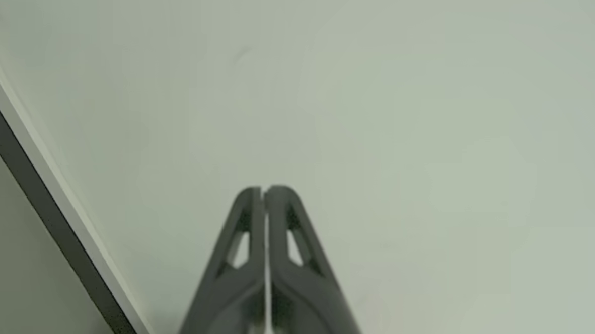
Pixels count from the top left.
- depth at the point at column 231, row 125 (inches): 24.8
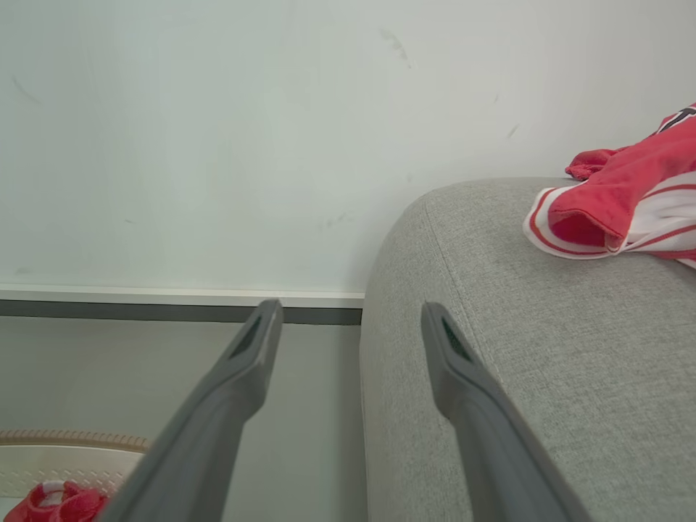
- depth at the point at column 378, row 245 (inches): 21.5
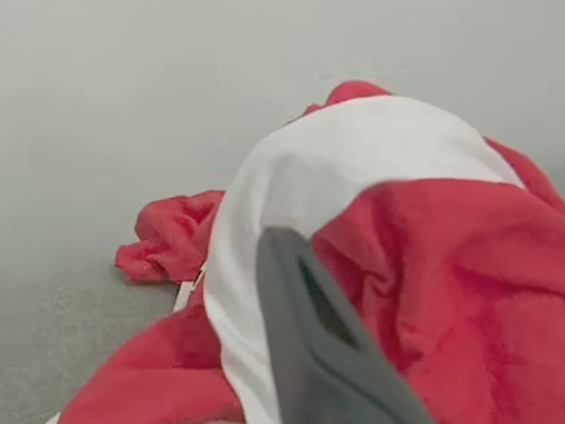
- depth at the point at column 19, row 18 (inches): 16.0
